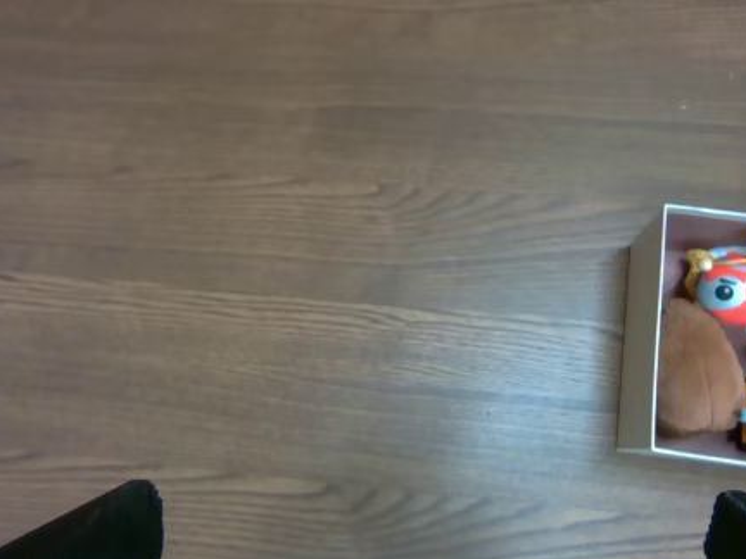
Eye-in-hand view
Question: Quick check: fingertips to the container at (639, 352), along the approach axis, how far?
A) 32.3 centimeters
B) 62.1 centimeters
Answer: A)

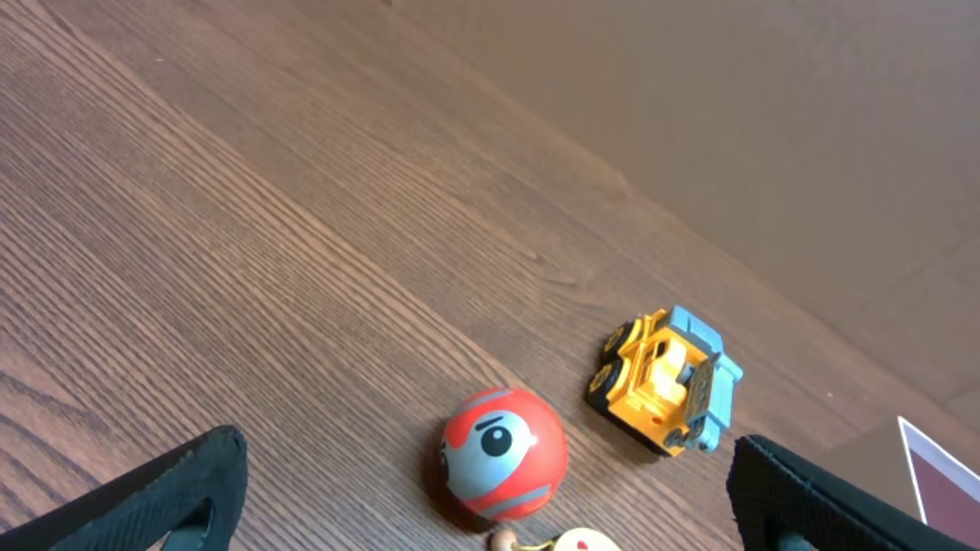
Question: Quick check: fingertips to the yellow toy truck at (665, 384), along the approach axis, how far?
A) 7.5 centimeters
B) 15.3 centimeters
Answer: B)

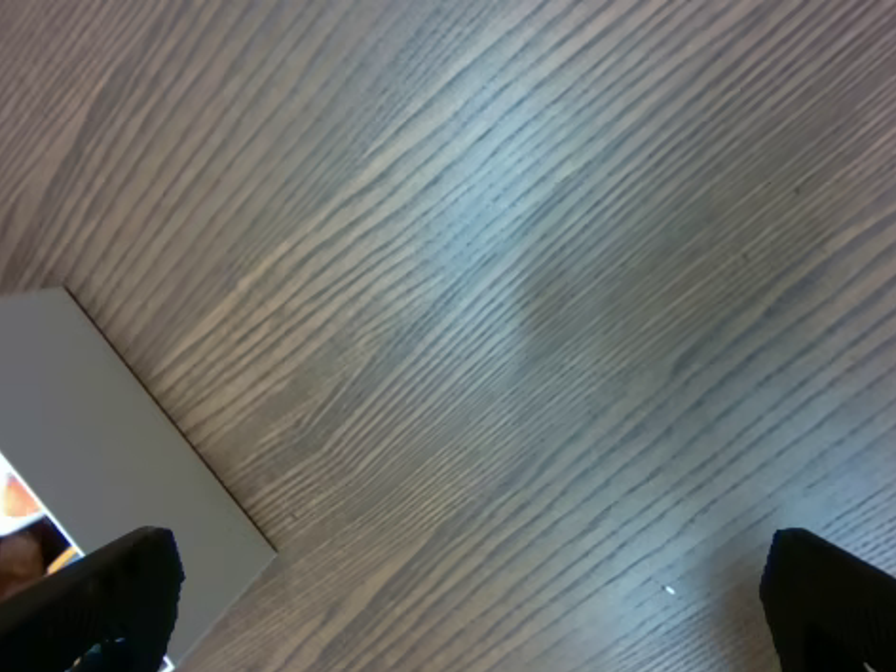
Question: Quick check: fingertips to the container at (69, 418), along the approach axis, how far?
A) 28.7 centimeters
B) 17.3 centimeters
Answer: B)

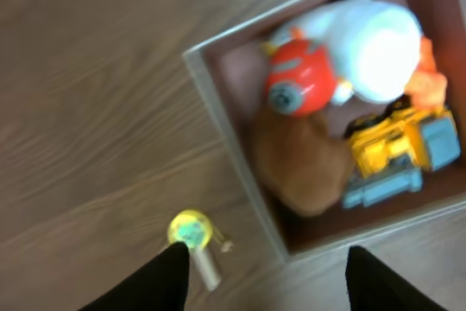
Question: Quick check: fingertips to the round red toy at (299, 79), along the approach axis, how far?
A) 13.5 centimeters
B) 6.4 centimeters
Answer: A)

